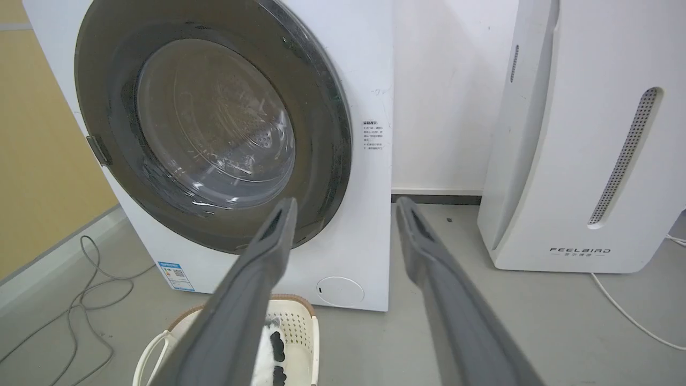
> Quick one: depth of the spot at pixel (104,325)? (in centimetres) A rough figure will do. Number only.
69
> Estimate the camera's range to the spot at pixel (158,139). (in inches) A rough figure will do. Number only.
20
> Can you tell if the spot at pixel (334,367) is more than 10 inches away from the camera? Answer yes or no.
Yes.
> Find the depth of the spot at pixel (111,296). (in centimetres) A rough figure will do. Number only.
77
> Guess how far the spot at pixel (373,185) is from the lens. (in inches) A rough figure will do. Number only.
18
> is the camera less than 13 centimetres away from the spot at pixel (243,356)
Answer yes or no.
Yes.
